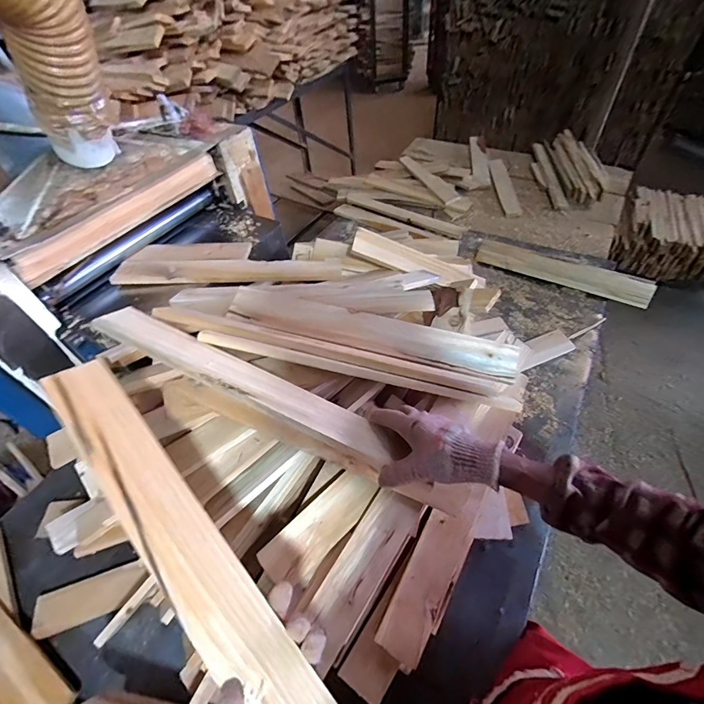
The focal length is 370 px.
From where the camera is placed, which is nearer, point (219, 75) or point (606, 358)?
point (219, 75)

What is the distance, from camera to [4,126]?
2.367ft

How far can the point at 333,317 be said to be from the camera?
25.62 inches

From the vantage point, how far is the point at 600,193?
1315 mm

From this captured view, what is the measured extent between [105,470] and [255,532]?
281 millimetres

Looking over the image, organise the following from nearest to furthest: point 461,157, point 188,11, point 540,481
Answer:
point 540,481
point 188,11
point 461,157

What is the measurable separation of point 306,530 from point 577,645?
1038 millimetres

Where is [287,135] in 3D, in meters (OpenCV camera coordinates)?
(-0.406, -1.370, 2.322)

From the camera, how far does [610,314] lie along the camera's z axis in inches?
69.29

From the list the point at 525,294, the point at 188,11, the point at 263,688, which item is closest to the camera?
the point at 263,688

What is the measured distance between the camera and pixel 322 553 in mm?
547

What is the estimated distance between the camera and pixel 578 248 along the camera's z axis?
1.225m

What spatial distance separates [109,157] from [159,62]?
80.1 centimetres

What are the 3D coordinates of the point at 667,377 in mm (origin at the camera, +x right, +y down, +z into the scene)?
(1356, 108, 1576)

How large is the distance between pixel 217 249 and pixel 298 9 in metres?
1.409

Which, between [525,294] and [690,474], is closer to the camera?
[525,294]

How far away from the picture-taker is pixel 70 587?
70.0 cm

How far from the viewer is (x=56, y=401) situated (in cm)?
43.3

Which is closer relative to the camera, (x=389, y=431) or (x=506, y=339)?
(x=389, y=431)

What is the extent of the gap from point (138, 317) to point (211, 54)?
1.320 m

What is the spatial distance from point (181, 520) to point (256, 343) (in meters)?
0.272

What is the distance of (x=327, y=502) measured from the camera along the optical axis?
569 mm

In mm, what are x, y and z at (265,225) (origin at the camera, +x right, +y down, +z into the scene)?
(-236, -343, 996)
